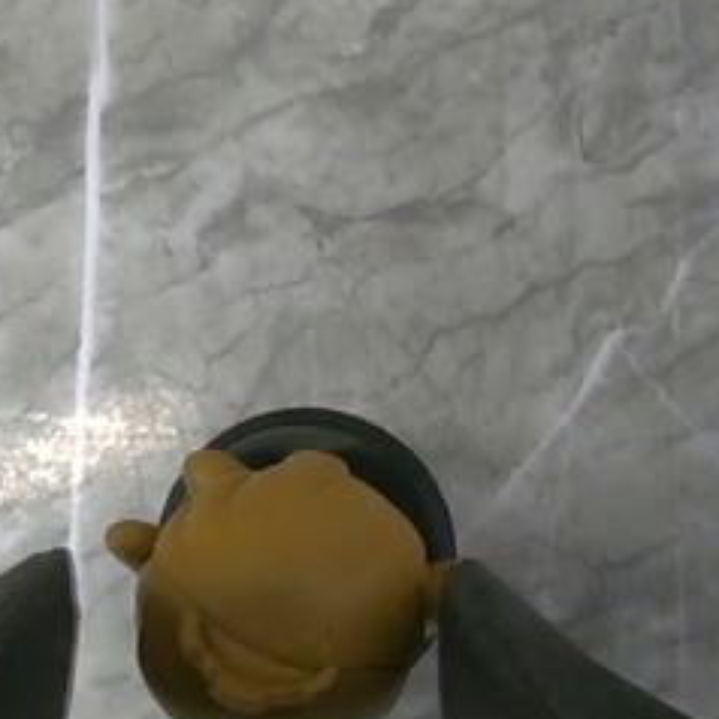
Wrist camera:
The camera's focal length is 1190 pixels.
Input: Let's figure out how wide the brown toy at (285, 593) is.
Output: Roughly 3.7cm.
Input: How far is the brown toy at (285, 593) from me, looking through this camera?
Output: The camera is 13.8cm from the brown toy at (285, 593).
